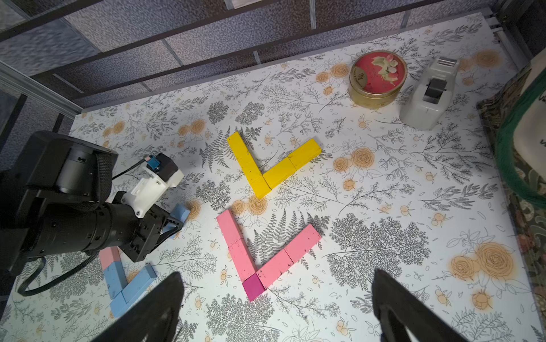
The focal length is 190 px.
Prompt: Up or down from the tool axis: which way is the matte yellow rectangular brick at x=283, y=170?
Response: down

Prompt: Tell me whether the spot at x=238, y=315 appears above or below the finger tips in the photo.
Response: below

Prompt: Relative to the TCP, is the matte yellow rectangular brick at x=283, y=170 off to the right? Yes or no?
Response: yes

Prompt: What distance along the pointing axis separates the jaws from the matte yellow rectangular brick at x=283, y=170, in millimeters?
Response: approximately 276 millimeters

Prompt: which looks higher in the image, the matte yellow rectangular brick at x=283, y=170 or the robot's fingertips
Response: the matte yellow rectangular brick at x=283, y=170

